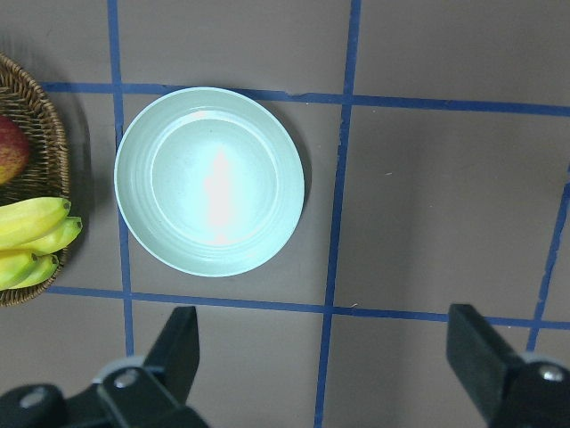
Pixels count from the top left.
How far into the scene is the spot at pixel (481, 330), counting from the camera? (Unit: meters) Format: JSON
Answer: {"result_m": 0.122}
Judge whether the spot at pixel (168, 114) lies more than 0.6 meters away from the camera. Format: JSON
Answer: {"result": false}
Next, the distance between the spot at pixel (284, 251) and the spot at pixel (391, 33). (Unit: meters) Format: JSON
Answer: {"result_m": 0.249}
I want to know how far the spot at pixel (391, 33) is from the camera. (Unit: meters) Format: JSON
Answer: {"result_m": 0.405}
